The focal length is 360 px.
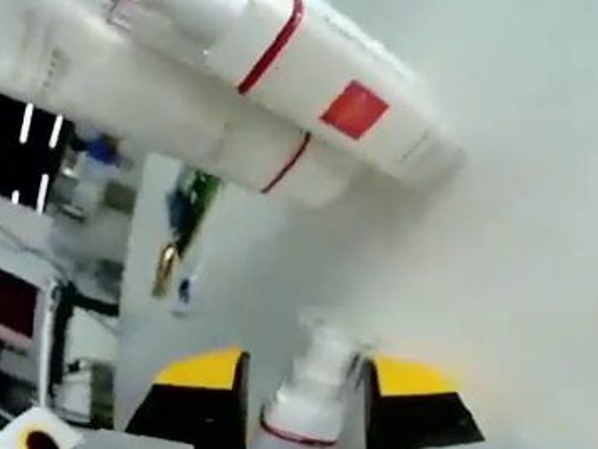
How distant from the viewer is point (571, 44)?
87 millimetres

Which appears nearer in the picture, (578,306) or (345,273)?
(578,306)

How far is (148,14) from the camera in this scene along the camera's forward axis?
0.074m

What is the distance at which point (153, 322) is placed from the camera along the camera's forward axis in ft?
1.211

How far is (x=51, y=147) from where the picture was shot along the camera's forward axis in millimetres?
3267

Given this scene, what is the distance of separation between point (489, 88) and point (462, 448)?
4.76 inches

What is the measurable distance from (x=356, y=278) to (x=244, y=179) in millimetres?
66

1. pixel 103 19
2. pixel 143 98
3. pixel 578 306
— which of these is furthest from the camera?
pixel 143 98

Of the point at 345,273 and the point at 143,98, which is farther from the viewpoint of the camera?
the point at 345,273

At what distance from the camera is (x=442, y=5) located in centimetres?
14.7

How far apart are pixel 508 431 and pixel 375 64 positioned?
4.44 inches

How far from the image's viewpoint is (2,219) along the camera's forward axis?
2975 millimetres

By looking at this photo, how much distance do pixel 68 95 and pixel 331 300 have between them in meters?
0.141

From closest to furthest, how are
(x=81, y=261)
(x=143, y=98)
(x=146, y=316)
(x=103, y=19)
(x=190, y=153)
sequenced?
(x=103, y=19), (x=143, y=98), (x=190, y=153), (x=146, y=316), (x=81, y=261)

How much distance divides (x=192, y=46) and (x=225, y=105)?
4.8 centimetres

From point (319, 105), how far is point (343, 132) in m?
0.012

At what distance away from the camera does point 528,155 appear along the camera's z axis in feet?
0.321

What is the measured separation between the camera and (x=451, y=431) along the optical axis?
0.219ft

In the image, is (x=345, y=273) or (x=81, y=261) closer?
(x=345, y=273)

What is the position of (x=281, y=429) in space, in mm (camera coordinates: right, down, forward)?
(-6, 69, 105)

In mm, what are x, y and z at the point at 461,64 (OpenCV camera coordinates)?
(70, -67, 130)

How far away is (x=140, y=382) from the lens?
1.198 ft

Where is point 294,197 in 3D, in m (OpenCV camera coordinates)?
(-0.002, -0.013, 0.175)
